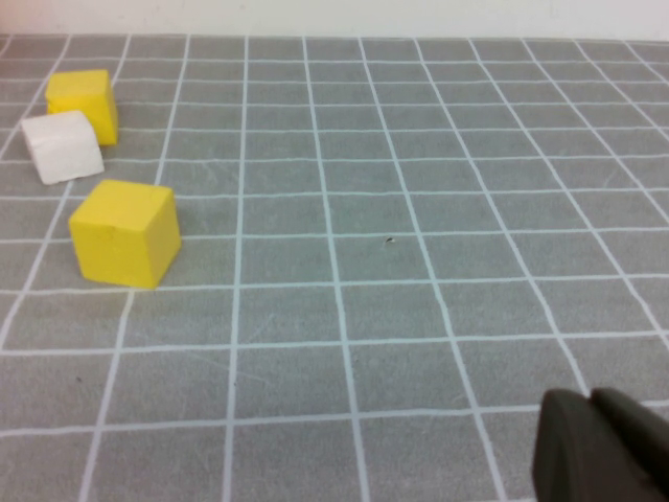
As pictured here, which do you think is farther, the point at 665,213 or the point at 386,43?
the point at 386,43

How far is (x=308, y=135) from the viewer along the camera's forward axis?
423mm

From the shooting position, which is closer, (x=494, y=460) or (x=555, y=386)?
(x=494, y=460)

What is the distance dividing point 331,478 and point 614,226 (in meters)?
0.23

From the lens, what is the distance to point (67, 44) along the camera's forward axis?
20.35 inches

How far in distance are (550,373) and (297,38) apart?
390 millimetres

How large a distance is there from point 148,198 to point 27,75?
0.25 meters

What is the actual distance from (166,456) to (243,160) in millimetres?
211

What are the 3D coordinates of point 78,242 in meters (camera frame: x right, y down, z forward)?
(-0.115, -0.010, 0.289)

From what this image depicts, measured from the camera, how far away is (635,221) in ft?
1.19

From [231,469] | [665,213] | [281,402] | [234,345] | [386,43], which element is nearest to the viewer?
[231,469]

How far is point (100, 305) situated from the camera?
29.1 cm

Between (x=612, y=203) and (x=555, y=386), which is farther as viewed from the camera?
(x=612, y=203)

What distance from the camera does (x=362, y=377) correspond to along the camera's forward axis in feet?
0.87

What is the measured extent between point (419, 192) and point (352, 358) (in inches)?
5.43

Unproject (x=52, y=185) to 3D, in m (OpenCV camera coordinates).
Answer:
(-0.159, -0.045, 0.365)

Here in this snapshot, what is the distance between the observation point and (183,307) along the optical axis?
0.29 metres

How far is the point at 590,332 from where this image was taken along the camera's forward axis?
29.3cm

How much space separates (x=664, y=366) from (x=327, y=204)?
0.612ft

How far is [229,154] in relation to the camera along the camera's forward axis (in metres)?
0.40

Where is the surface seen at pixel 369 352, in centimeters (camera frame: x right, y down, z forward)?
(1.6, 3.8, 27.6)

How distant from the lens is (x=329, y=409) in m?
0.25

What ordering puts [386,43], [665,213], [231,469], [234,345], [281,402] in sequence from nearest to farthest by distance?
[231,469], [281,402], [234,345], [665,213], [386,43]
